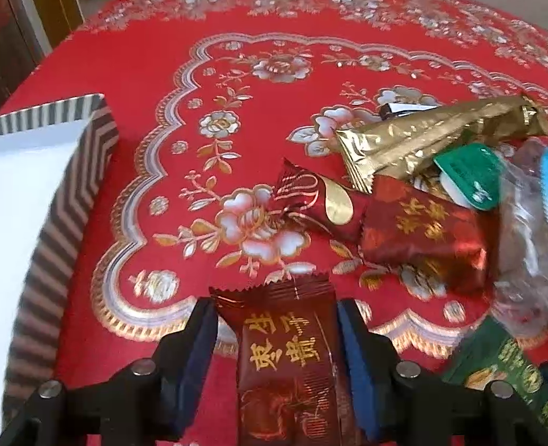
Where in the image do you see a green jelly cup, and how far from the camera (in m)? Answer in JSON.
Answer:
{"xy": [472, 181], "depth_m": 0.163}

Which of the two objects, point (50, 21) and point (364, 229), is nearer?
point (364, 229)

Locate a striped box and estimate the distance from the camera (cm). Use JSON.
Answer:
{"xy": [66, 215], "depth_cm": 14.1}

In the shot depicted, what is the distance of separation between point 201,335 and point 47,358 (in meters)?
0.092

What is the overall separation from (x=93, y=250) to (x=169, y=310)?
0.058 m

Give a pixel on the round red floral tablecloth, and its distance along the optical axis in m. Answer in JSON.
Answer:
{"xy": [268, 35], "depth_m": 0.279}

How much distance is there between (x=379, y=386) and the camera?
0.071m

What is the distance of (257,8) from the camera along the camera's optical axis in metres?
0.320

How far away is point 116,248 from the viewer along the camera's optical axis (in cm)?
15.9

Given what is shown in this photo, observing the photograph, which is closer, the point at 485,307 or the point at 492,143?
the point at 485,307

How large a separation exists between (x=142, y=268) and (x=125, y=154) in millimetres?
85

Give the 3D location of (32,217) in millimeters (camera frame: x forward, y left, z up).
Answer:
(165, 154, 4)

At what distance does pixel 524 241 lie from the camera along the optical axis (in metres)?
0.119

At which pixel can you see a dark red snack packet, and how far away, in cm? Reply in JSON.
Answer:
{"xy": [294, 379], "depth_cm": 8.7}

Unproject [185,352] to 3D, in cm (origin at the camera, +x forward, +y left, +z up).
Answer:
(8.3, 2.5, -3.6)

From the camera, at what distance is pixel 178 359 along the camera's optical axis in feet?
0.263

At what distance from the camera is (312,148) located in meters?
0.195

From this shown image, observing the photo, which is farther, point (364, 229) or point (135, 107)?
point (135, 107)

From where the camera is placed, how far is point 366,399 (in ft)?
0.237

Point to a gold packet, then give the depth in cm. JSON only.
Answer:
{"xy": [437, 136], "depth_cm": 17.1}

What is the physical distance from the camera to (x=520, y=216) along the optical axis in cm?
12.4

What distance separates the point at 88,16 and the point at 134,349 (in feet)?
2.344
